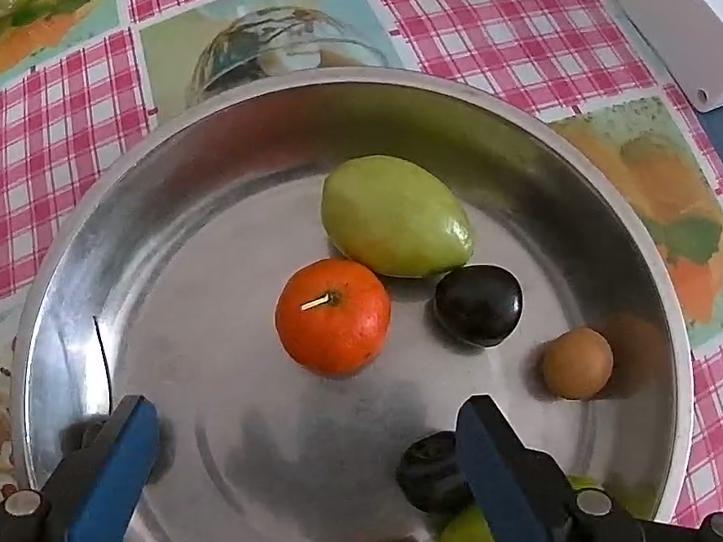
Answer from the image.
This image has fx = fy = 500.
Q1. The dark plum or the large green fruit at column 396, row 218, which one is longer in real life?
A1. The large green fruit.

Q2. Toward the dark plum in the image: is the large green fruit at column 396, row 218 moved up or down?
A2. Down.

Q3. To end up at the tray at column 523, row 174, should the large green fruit at column 396, row 218 be nudged left or right?
A3. Right.

